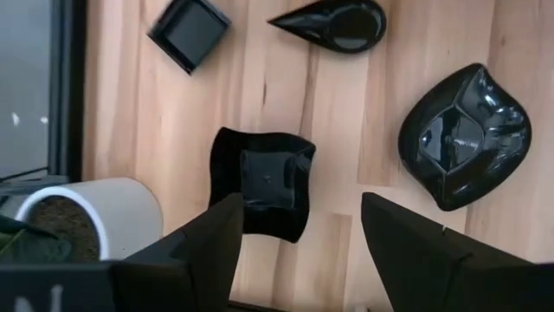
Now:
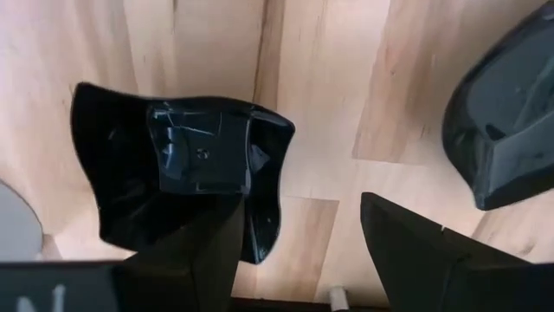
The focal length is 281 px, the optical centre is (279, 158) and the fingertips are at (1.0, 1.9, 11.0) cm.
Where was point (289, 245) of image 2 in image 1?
[319, 255]
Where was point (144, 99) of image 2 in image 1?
[246, 133]
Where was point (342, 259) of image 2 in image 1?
[360, 272]
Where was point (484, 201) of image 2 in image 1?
[444, 205]
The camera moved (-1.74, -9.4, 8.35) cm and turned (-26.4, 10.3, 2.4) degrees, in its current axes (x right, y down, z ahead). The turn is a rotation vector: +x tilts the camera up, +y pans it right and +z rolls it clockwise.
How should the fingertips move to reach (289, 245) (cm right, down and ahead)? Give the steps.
Match in image 1: (319, 255)
Lens distortion: small
Without the rotation = (319, 255) rotated by (26.4, -10.3, -2.4) degrees = (268, 121)
Shift in y = 121 − 245 = -124 px
Pixels from centre = 121 − 158 = -37 px
Depth = (focal length × move down − pixels from centre × move ahead) ÷ shift = (281 × (-9.4) − (-37) × 8.35) ÷ (-124) = (-2641.4 − (-308.95)) ÷ (-124) = -2332.45 ÷ (-124) = 18.8 cm
Right of the camera = (x − centre x) × depth ÷ focal length = (289 − 279) × 18.8 ÷ 281 = 0.7 cm
Down from the camera = (y − centre y) × depth ÷ focal length = (245 − 158) × 18.8 ÷ 281 = 5.8 cm
Offset = (right, down, depth) − fingertips = (0.7, 5.8, 18.8) − (1.0, 1.9, 11.0) = (-0.3, 3.9, 7.8) cm
Between the fingers? no
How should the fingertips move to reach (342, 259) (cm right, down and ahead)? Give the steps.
Match in image 1: (360, 272)
Lens distortion: small
Without the rotation = (360, 272) rotated by (26.4, -10.3, -2.4) degrees = (305, 133)
Shift in y = 133 − 259 = -126 px
Pixels from centre = 133 − 158 = -25 px
Depth = (focal length × move down − pixels from centre × move ahead) ÷ shift = (281 × (-9.4) − (-25) × 8.35) ÷ (-126) = (-2641.4 − (-208.75)) ÷ (-126) = -2432.65 ÷ (-126) = 19.3 cm
Right of the camera = (x − centre x) × depth ÷ focal length = (342 − 279) × 19.3 ÷ 281 = 4.3 cm
Down from the camera = (y − centre y) × depth ÷ focal length = (259 − 158) × 19.3 ÷ 281 = 6.9 cm
Offset = (right, down, depth) − fingertips = (4.3, 6.9, 19.3) − (1.0, 1.9, 11.0) = (3.3, 5.0, 8.3) cm
Between the fingers? no
